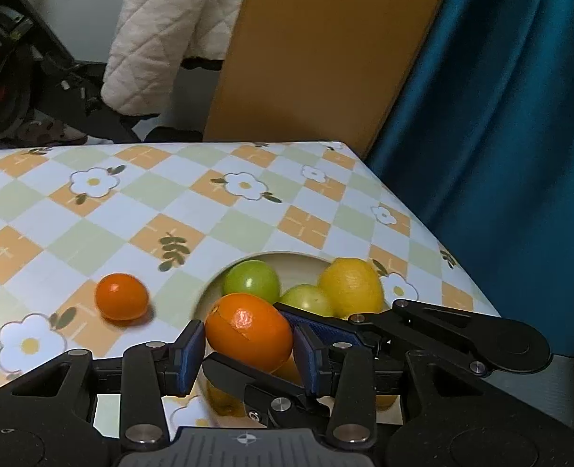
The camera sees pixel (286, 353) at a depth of 145 mm.
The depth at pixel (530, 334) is 138 mm.
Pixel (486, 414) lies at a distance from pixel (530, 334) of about 109 mm.
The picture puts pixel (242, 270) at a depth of 266 mm.
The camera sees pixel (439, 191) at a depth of 611 mm.
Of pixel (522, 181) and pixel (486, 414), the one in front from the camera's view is pixel (486, 414).
